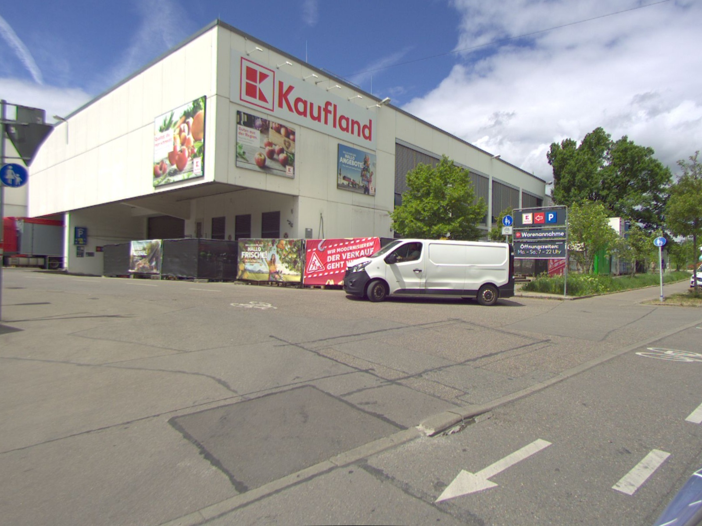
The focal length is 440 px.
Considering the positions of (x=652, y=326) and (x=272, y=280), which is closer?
(x=652, y=326)

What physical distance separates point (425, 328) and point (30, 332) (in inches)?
268

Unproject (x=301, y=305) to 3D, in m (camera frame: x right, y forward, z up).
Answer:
(-1.28, 11.25, -1.05)

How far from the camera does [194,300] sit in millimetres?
11047

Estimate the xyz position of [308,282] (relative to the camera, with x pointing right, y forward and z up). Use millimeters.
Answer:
(-1758, 18032, -790)

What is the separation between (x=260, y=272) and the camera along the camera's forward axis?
19.0 m

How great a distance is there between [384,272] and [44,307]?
8.31 m

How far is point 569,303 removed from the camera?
14.4m

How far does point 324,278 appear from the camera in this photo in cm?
1771

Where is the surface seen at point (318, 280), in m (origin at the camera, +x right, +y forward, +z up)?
(-1.31, 17.82, -0.67)

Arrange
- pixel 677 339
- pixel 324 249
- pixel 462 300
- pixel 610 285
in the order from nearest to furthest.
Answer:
pixel 677 339
pixel 462 300
pixel 324 249
pixel 610 285

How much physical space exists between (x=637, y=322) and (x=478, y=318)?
13.4 ft

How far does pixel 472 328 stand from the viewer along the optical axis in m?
8.89

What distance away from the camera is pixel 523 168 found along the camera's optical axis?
155 feet

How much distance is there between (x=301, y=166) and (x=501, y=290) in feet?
44.1

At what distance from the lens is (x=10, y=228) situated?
33781 mm

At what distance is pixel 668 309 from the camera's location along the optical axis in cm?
1365

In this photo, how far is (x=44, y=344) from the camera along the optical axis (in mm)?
6325

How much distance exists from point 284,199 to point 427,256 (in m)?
12.8

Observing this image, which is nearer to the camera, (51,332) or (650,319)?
(51,332)

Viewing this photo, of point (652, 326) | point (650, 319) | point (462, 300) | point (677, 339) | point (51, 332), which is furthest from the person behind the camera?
point (462, 300)

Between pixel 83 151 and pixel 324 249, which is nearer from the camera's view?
pixel 324 249

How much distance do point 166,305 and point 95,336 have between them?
3281 mm
